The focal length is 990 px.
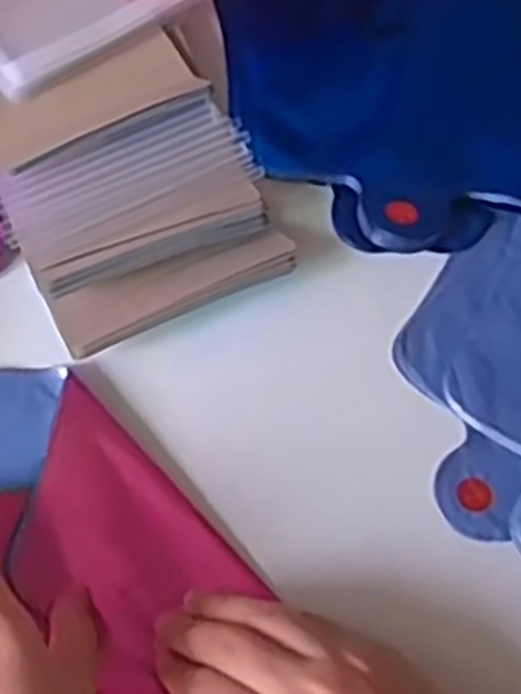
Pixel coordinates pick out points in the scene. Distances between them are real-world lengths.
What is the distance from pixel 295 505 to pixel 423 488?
0.188 feet

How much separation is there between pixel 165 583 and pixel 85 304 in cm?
13.4

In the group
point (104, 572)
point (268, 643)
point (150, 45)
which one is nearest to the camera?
point (268, 643)

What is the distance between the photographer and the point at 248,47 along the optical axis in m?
0.549

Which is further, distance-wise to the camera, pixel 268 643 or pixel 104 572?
pixel 104 572

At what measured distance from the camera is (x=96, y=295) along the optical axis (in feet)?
1.513

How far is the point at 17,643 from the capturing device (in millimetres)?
346

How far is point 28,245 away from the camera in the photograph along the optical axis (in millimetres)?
471

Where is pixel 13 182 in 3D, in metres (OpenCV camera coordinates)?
(-0.122, -0.081, 0.478)

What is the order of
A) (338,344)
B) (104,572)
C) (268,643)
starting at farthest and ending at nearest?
(338,344) → (104,572) → (268,643)

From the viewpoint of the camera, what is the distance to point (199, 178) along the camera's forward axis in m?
0.490

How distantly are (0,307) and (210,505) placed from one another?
142 mm

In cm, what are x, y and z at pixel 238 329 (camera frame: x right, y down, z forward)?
(-1.1, -0.8, 47.4)

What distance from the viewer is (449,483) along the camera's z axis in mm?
449

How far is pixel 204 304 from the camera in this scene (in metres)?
0.477

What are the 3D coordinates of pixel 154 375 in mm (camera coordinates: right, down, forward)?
(-50, 13, 460)

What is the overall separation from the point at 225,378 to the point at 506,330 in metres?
0.135

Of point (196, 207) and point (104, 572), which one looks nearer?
point (104, 572)

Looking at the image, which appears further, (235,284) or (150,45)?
(150,45)

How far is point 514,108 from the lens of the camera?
54.0 cm

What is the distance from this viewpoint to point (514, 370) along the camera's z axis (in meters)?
0.466

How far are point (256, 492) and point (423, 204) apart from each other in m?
0.170

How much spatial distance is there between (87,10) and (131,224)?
138mm
